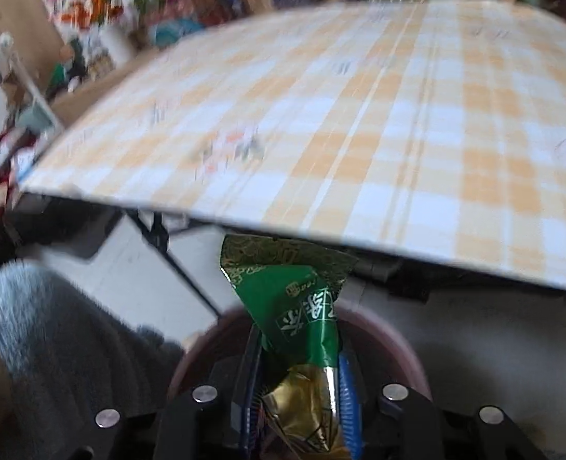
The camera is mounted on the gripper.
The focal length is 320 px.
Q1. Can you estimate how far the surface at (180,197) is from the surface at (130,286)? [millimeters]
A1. About 794 millimeters

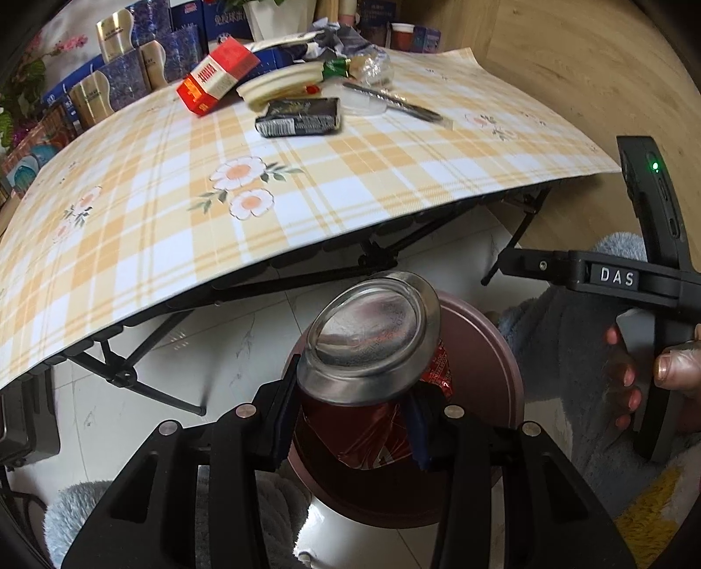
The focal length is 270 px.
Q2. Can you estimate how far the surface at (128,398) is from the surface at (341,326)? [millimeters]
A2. About 740 millimeters

